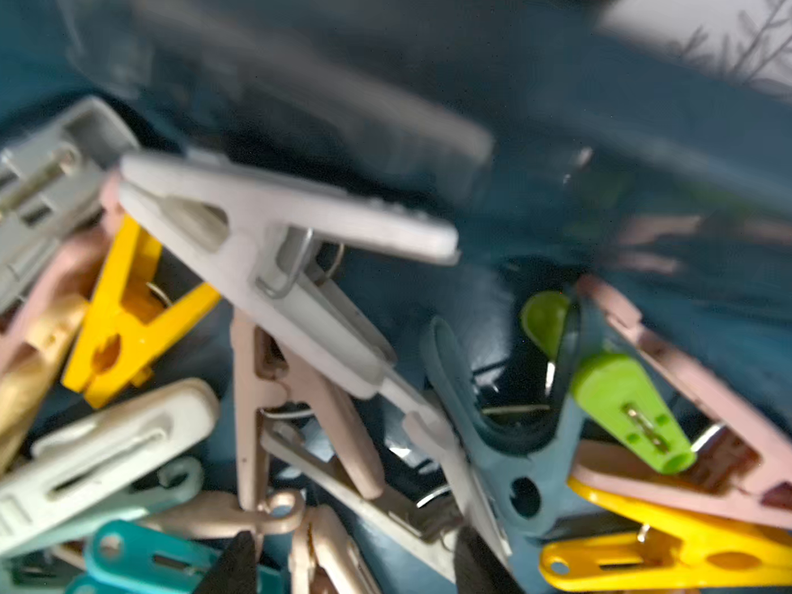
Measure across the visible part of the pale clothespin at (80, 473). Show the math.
True size ≈ 1.8 cm
Edges: (56, 430), (97, 501)
Size in pixels = √((97 - 56)² + (501 - 430)²) = 82 px
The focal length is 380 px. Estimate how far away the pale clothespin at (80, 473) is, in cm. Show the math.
Depth = focal length · true size / size in pixels = 380 · 1.8 / 82 = 8.3 cm
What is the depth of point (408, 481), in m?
0.099
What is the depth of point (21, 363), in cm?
8.2
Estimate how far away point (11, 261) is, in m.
0.075
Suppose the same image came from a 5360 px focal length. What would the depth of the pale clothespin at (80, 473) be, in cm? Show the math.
Depth = focal length · true size / size in pixels = 5360 · 1.8 / 82 = 117.7 cm
